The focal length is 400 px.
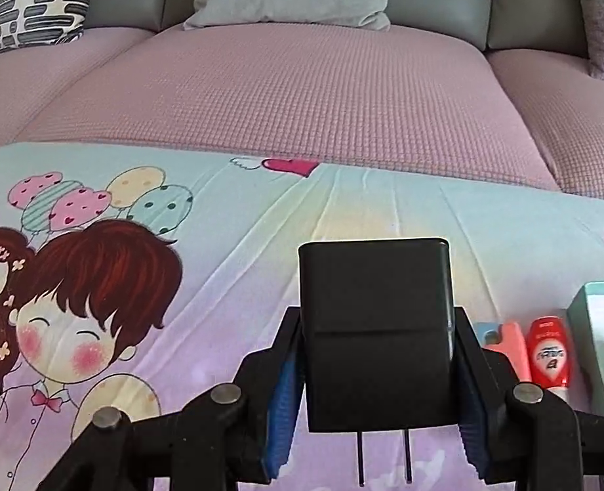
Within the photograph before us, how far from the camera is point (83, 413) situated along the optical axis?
211 millimetres

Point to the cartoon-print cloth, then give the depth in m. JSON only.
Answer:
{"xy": [216, 289], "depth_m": 0.272}

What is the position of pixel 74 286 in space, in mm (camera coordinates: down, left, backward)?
(33, 174, -270)

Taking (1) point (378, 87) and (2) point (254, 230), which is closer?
(2) point (254, 230)

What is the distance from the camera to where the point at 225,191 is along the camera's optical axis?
34.3 centimetres

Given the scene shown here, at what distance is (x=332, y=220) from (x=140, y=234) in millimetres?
155

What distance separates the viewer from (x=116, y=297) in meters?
0.266

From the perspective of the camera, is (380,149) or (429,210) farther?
(380,149)

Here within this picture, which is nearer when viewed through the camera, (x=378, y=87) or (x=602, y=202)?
(x=602, y=202)

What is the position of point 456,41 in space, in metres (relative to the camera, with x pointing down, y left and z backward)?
(-0.430, -0.314, -0.722)

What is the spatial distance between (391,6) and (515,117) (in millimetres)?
412

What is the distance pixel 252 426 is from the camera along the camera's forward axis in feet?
0.248

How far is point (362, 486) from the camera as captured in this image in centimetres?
17.9

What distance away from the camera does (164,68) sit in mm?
560

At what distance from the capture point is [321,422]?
0.097 m

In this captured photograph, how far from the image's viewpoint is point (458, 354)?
0.094 metres

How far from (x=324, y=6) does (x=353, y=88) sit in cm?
29.3

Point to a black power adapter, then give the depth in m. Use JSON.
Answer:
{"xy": [377, 322], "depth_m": 0.099}

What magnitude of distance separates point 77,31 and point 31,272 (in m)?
0.821
